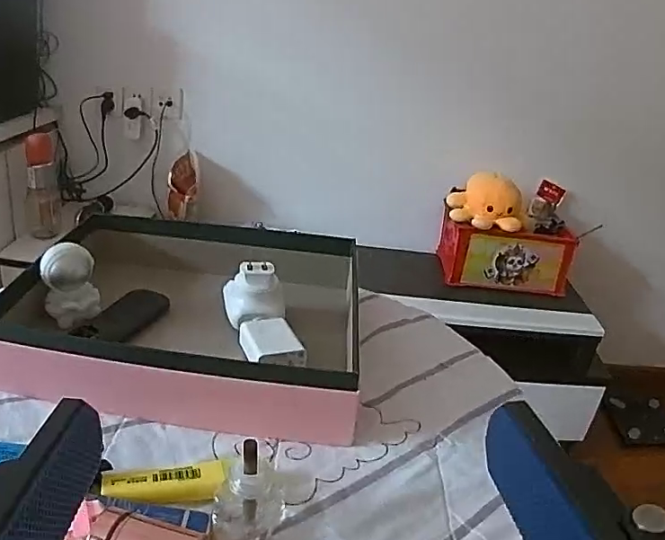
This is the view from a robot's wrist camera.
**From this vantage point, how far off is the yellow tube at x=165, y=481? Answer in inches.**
11.7 in

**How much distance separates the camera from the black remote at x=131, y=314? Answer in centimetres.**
45.9 cm

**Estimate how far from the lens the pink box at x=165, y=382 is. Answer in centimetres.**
34.7 cm

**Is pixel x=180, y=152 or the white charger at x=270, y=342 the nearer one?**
the white charger at x=270, y=342

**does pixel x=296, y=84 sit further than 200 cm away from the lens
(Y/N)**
N

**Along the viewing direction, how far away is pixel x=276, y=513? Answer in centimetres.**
29.3 cm

